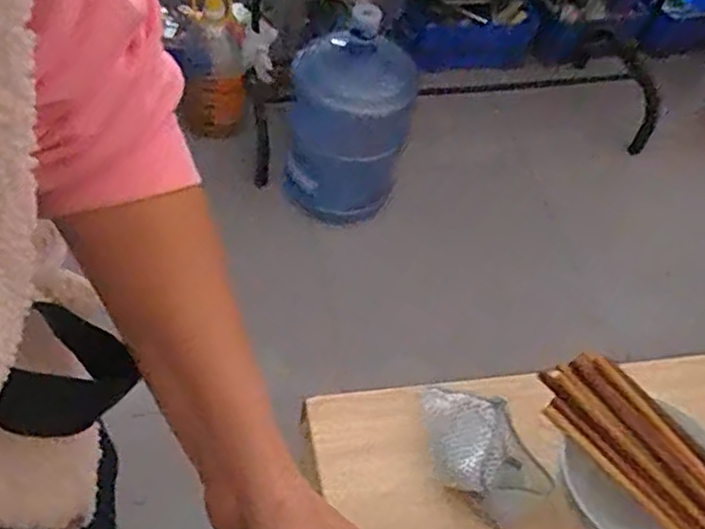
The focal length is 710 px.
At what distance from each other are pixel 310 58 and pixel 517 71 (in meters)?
0.639

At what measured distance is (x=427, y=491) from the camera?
53.9cm

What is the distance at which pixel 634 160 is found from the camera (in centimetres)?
193.3

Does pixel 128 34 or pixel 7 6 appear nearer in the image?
pixel 7 6

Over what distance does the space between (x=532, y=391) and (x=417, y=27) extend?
128.1cm

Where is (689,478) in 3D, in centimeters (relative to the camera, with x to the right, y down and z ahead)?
(22.5, 14.4, 49.5)

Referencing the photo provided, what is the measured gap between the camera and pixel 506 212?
1958 millimetres

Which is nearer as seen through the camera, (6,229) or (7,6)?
(7,6)

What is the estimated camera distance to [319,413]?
56.1cm

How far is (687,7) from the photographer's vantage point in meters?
2.154

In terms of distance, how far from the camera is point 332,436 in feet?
1.822

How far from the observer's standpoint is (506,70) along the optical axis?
1.912 m

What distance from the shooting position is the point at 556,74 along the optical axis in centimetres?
182.2

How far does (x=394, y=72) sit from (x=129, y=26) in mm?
1136

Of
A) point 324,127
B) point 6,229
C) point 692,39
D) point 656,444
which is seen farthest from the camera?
point 692,39

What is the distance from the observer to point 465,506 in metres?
0.532

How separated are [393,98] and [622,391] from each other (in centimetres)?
98.3

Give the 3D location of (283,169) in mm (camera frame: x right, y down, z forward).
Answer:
(-166, -226, 1687)

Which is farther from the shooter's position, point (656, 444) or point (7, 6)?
point (656, 444)

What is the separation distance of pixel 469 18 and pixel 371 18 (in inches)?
26.31

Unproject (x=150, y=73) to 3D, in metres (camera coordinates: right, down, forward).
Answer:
(-0.094, -0.088, 0.324)

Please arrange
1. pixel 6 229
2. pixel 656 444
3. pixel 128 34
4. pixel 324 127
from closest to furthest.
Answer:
pixel 6 229
pixel 128 34
pixel 656 444
pixel 324 127

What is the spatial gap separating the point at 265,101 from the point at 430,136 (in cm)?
48.1
